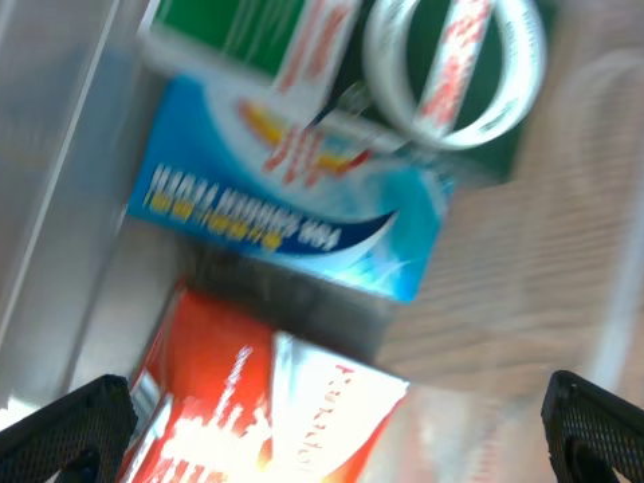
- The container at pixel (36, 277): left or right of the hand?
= left
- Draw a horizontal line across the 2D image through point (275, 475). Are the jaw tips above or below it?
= above
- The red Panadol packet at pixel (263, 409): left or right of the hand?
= left
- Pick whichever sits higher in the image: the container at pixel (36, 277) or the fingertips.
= the container at pixel (36, 277)
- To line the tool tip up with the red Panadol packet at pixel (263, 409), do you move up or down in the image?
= down
